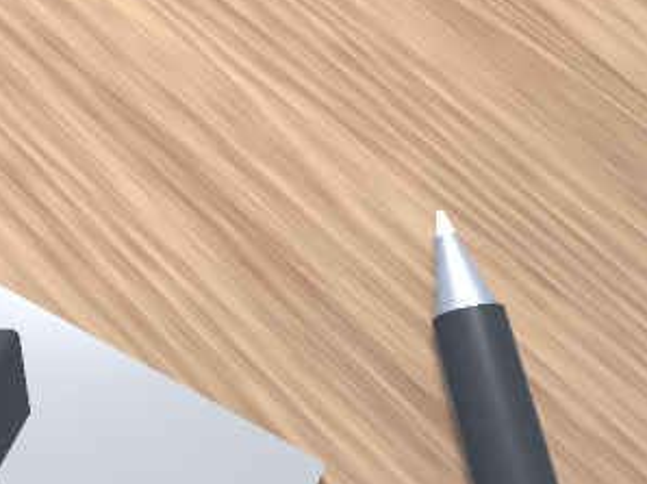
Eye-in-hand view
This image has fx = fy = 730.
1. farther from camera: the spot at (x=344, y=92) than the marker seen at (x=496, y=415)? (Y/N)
Y.
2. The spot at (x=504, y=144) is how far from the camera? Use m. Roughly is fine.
It's about 0.22 meters away.
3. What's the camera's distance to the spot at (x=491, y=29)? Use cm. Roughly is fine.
That's 23 centimeters.
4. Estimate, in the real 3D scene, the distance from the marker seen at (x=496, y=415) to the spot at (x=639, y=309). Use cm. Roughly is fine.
Looks like 6 centimeters.
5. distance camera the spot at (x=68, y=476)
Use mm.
Estimated at 148 millimeters.
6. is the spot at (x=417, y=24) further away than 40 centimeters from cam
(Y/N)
N.
